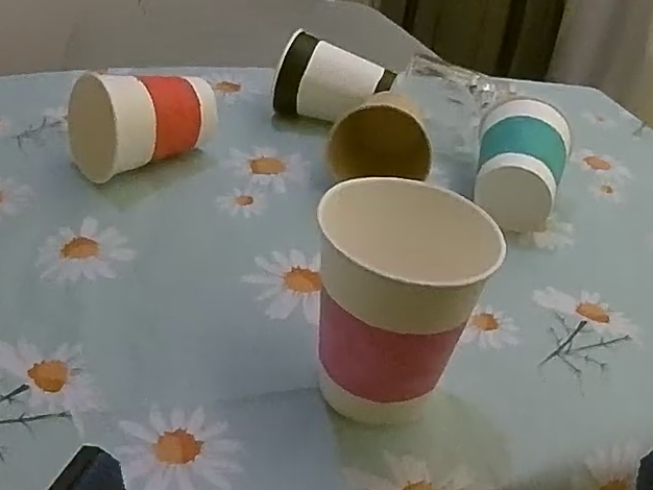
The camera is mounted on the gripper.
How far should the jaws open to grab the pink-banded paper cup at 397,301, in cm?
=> 6.1 cm
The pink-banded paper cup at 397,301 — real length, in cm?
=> 10.2 cm
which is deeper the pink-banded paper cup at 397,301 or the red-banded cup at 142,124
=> The red-banded cup
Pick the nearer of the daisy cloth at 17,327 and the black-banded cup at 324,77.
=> The daisy cloth
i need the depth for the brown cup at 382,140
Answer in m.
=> 0.434 m
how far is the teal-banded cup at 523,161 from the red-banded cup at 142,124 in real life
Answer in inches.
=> 9.8 in
